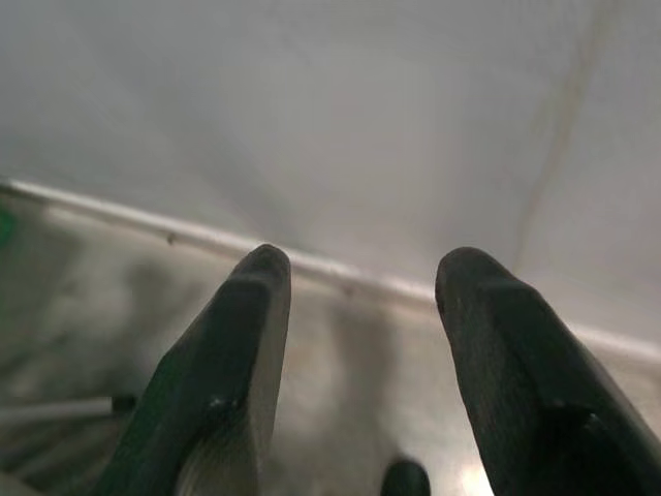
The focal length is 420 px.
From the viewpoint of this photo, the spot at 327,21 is 20.0 cm away.
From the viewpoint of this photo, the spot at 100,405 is 78.9 cm away.
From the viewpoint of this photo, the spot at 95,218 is 89.8 cm away.
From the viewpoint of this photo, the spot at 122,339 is 81.1 cm away.
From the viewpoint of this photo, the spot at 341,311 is 68.9 cm away.
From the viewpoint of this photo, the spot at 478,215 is 32.3 cm away.
